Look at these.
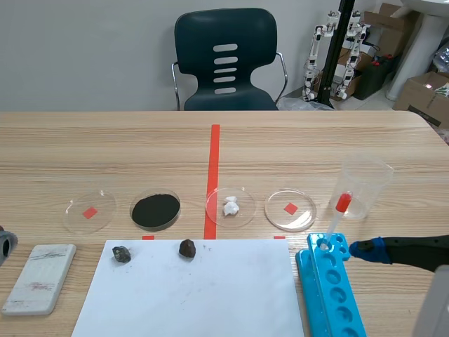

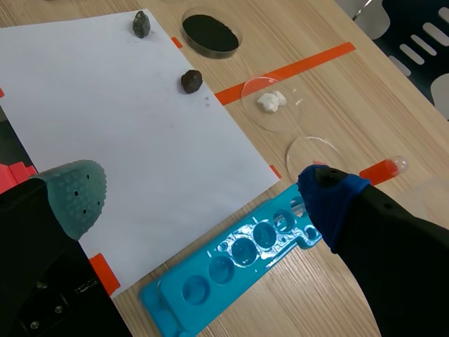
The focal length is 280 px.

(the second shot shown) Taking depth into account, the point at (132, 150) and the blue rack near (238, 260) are sixteen centimetres apart.
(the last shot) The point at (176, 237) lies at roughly twenty-seven centimetres from the camera.
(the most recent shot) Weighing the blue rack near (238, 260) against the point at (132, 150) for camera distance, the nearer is the blue rack near (238, 260).
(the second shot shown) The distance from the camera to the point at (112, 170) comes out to twenty-seven centimetres.
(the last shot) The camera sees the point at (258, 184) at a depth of thirty-two centimetres.
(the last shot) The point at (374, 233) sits eight centimetres from the camera.
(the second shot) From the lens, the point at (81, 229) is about ten centimetres away.
